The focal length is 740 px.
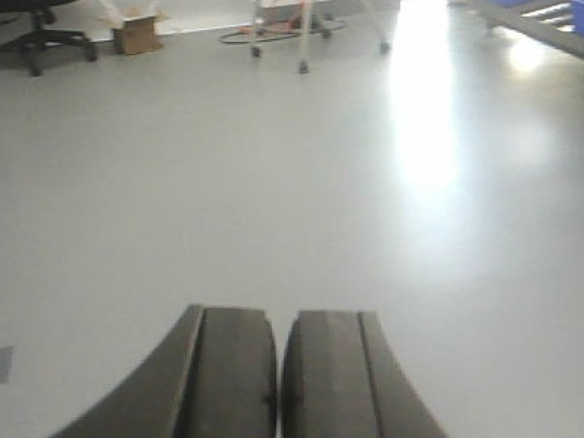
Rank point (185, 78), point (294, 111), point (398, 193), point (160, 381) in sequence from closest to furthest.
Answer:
point (160, 381) < point (398, 193) < point (294, 111) < point (185, 78)

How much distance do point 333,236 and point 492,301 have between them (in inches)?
19.69

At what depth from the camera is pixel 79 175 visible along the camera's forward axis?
2592mm

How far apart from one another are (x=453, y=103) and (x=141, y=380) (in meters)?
2.992

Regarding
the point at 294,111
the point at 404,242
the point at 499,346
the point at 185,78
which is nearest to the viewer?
the point at 499,346

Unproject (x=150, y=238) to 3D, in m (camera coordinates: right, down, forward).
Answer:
(-0.415, 0.057, 2.155)

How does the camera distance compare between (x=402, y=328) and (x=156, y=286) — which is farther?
(x=156, y=286)

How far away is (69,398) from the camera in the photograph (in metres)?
1.540

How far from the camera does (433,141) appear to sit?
8.675 ft

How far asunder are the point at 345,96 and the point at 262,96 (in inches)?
14.78

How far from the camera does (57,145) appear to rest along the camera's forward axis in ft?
9.431

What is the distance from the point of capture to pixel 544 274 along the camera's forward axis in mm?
1862

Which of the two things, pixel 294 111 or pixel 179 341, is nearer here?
pixel 179 341

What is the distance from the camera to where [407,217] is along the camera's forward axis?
2.172 m

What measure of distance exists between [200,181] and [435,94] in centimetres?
112.2

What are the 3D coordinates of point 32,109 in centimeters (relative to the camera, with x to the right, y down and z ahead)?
(-118.8, -49.9, 333.0)

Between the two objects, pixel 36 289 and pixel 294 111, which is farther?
pixel 294 111

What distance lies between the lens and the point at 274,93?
325.8 centimetres

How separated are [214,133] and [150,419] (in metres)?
2.822

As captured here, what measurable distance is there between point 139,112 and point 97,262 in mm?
1271

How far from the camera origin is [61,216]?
2314 mm

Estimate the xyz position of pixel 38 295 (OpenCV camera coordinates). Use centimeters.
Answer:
(-65.6, 19.7, 190.3)

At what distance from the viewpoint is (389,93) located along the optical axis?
3.128 metres
